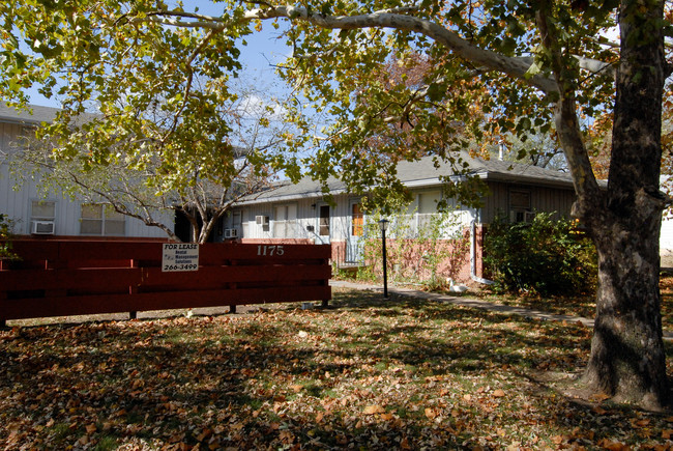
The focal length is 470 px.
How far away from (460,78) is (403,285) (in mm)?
9071

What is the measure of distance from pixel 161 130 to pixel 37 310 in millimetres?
5380

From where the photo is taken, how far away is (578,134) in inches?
190

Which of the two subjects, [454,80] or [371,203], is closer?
[454,80]

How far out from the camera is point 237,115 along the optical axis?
13.6 metres

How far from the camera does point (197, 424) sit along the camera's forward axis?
3.89m

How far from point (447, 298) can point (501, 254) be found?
1927 millimetres

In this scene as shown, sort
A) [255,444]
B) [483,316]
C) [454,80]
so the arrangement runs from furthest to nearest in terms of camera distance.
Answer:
[483,316], [454,80], [255,444]

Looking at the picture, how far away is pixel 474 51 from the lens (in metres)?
5.21

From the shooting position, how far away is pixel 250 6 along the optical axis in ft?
23.4

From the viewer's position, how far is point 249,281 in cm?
888

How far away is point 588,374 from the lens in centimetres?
473

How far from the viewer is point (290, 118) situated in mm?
9922

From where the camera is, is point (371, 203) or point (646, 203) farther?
point (371, 203)

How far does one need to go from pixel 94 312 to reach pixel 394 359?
15.7 ft

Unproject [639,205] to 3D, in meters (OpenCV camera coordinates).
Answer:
(2.82, -0.18, 4.34)

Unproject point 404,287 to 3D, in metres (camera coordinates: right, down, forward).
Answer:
(2.02, 1.85, 13.88)

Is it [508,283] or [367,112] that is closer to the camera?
[367,112]

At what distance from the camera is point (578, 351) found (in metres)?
6.18

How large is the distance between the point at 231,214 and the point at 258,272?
17.1 m

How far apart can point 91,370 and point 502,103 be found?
693 centimetres

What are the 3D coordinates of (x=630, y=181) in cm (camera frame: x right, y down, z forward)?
(277, -41, 440)

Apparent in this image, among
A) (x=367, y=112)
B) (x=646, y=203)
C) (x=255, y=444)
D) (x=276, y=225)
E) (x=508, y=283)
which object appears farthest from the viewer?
(x=276, y=225)
